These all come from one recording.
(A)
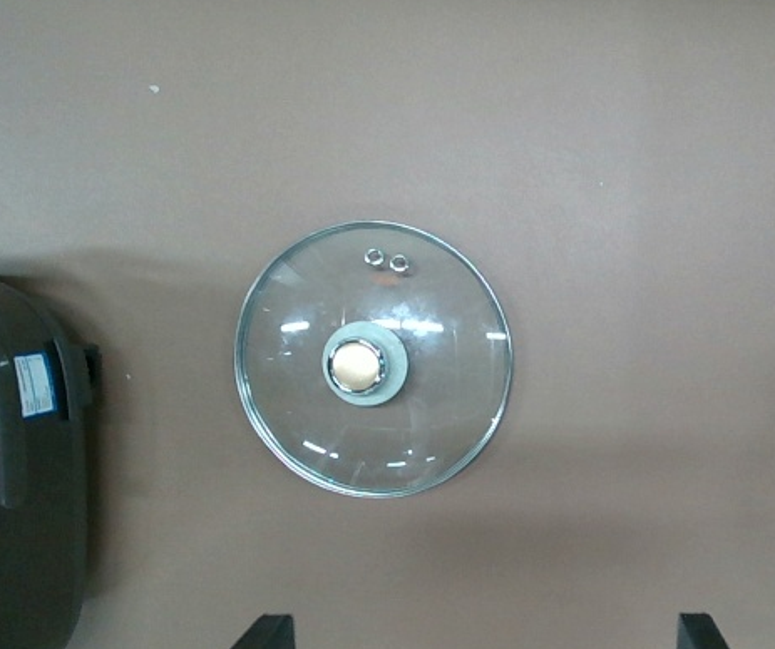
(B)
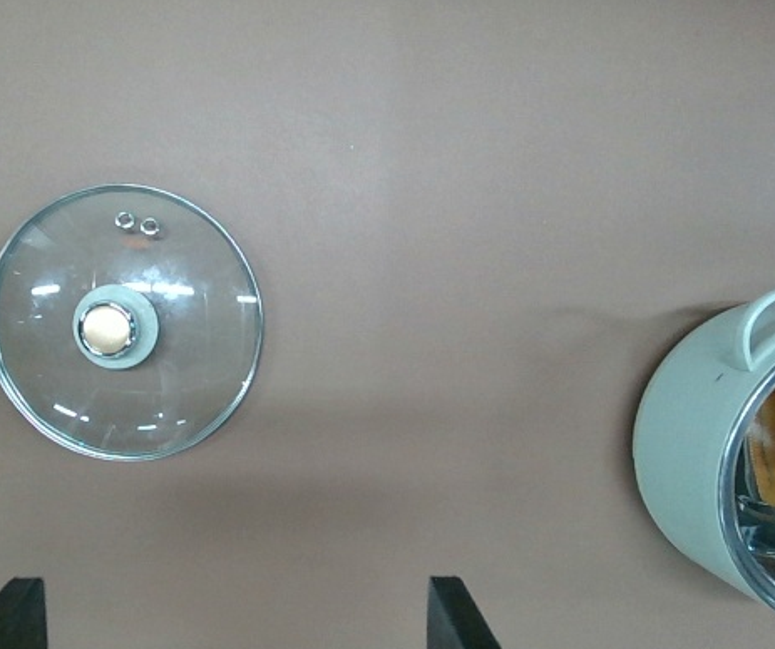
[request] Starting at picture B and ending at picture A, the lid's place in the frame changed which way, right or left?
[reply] right
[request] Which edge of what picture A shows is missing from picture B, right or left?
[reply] left
